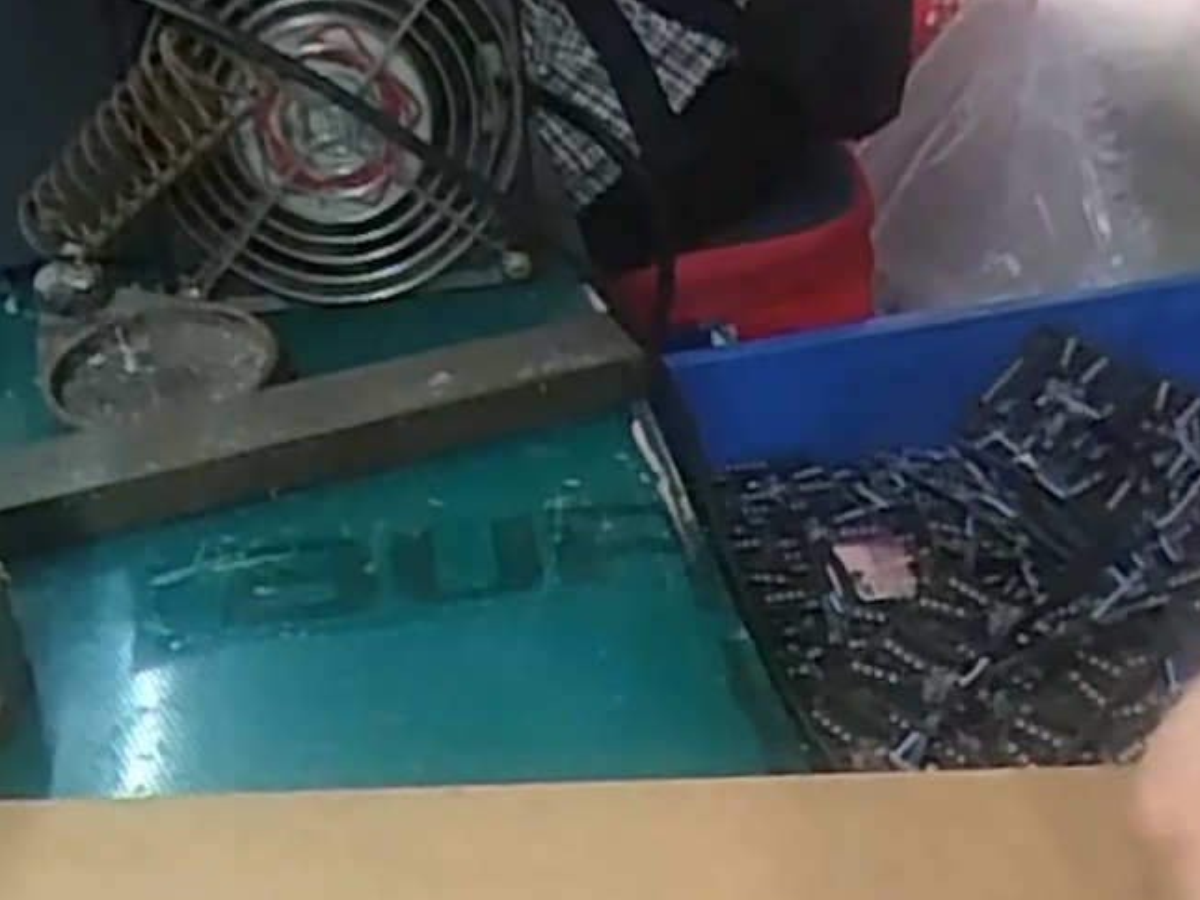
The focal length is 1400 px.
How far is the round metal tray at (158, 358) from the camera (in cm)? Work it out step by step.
Opposite edges: (39, 384), (275, 336)
Actual size: about 7.1 cm
Size in the image = sqrt((275 - 39)^2 + (384 - 336)^2) = 241 px
Depth = focal length * actual size / size in the image = 1400 * 7.1 / 241 = 41.2 cm
